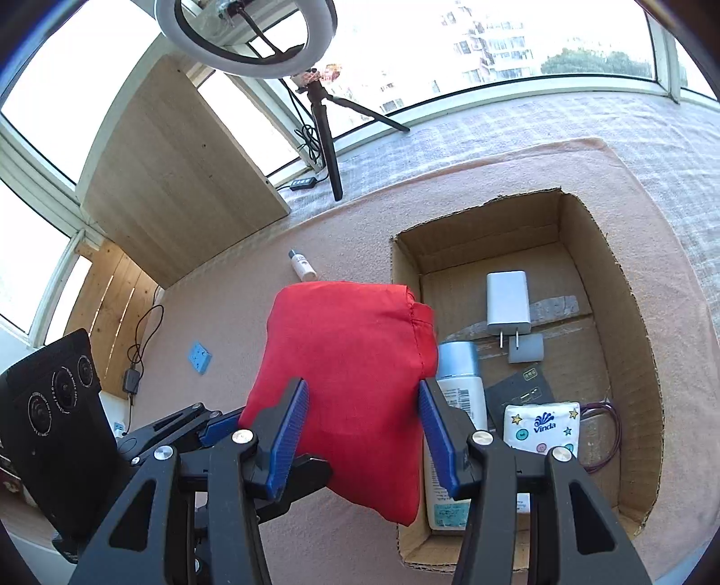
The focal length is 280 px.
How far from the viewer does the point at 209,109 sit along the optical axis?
12.21 inches

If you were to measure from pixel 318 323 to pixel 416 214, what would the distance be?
0.240 m

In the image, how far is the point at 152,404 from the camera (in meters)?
0.479

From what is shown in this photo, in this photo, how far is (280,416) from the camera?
0.087 m

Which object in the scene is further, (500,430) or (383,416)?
(500,430)

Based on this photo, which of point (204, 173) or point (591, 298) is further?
point (204, 173)

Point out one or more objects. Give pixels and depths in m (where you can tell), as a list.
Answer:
- red cloth bag (347,387): 0.116 m
- cardboard box (630,324)
- tissue pack (540,425): 0.138 m
- white charger (506,299): 0.194 m
- white bottle (455,374): 0.190 m

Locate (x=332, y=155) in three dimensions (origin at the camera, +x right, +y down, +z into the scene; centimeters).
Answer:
(-4.5, -24.2, 37.6)

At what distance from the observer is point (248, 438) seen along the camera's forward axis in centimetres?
7.4

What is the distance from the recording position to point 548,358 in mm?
181

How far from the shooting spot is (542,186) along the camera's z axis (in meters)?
0.247

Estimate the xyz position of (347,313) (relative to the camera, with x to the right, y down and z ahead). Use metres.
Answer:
(-0.007, 0.001, 0.134)

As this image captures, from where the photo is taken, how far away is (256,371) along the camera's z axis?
341mm

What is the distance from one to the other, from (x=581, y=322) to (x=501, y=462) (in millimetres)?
183

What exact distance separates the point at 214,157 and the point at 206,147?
0.025 m

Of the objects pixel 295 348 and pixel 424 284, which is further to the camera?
pixel 424 284

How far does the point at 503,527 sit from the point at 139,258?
0.901 m

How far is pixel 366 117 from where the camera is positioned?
1.473ft
